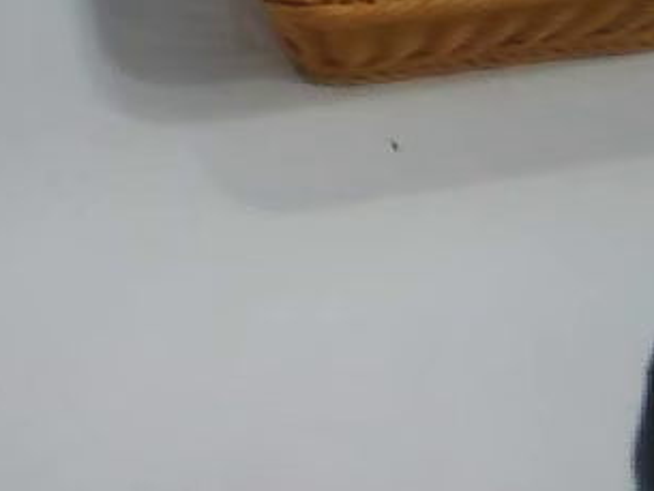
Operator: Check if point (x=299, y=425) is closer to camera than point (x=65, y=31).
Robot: yes
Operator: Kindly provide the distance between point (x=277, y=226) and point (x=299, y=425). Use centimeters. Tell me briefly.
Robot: Straight-line distance, point (x=277, y=226) to point (x=299, y=425): 8.0 centimeters.
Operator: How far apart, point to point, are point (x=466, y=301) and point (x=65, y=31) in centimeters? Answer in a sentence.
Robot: Measured in 3D, the distance from point (x=466, y=301) to point (x=65, y=31) is 20.5 centimeters.
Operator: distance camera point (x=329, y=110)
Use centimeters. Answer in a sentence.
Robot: The depth of point (x=329, y=110) is 45.1 centimeters.
